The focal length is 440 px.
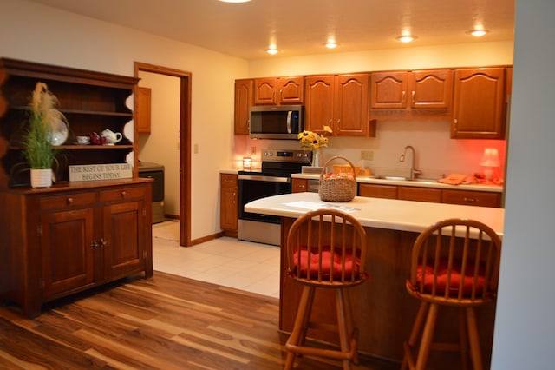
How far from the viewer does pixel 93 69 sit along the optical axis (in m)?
3.99

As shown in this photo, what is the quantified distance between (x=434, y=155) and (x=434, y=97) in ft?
2.20

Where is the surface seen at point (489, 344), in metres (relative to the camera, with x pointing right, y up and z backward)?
(1.12, -0.84, -2.35)

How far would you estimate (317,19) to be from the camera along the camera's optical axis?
3871 mm

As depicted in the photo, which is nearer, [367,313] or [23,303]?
[367,313]

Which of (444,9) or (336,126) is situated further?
(336,126)

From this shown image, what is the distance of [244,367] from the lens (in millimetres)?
2518

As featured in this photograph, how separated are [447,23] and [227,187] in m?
3.15

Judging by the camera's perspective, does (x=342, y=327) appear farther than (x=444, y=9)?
No

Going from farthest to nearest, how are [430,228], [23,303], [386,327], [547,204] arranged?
[23,303]
[386,327]
[430,228]
[547,204]

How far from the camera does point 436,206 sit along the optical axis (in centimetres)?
284

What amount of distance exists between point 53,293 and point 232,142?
321 cm

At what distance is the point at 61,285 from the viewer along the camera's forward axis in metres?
3.29

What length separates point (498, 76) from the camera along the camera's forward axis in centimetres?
430

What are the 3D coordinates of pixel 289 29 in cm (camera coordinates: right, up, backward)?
(11, 149, -423)

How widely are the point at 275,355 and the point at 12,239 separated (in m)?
2.05

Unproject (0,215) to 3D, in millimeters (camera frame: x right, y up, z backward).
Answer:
(-2029, -225, -3244)

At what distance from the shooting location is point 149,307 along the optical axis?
3373 millimetres

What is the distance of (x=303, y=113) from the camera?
5344mm

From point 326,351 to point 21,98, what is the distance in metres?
2.94

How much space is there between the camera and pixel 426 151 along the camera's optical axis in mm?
4969

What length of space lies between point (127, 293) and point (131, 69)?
2172 millimetres

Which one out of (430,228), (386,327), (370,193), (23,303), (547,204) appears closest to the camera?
(547,204)
